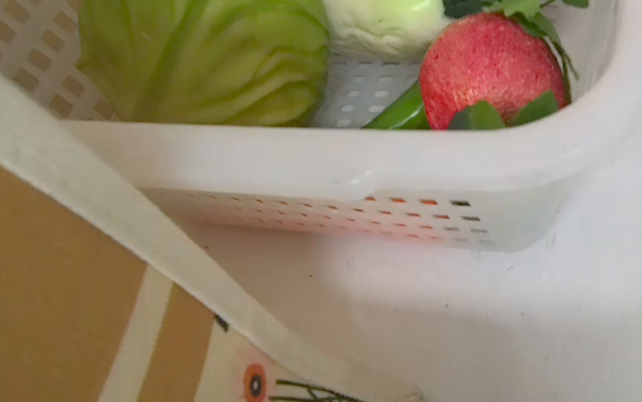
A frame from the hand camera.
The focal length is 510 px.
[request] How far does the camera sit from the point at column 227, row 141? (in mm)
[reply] Maybe 141 millimetres.
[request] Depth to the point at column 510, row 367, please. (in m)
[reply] It's about 0.177 metres away.
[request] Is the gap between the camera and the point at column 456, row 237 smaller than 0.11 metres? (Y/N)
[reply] N
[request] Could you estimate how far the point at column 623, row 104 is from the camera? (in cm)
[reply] It's roughly 9.7 centimetres from the lens.
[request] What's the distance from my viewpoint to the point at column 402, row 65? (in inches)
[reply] Roughly 9.9 inches from the viewpoint.
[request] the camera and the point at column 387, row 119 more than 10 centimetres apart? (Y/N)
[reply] Y
